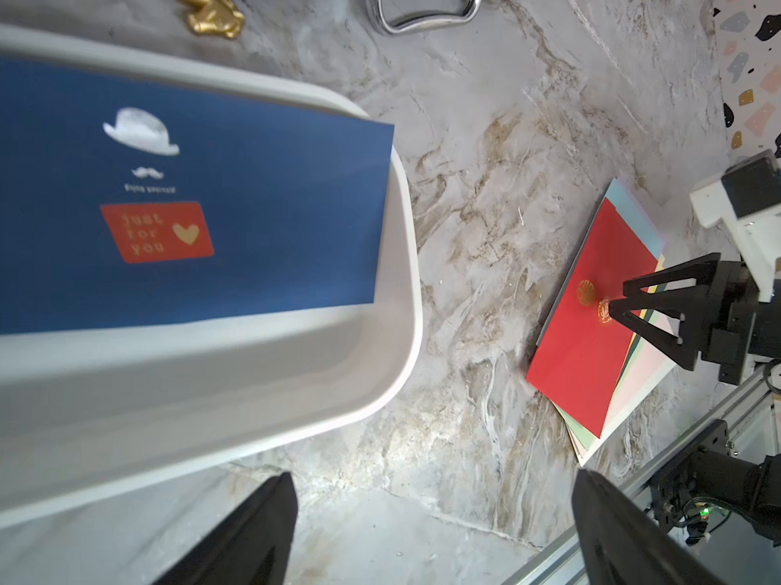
Would moving the gripper 0.17 m in its pointing direction leave it still before the shallow white plastic storage box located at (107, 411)? (yes/no) -> No
Need to know: does aligning with the shallow white plastic storage box require a leftward move of the jaws? (yes/no) -> Yes
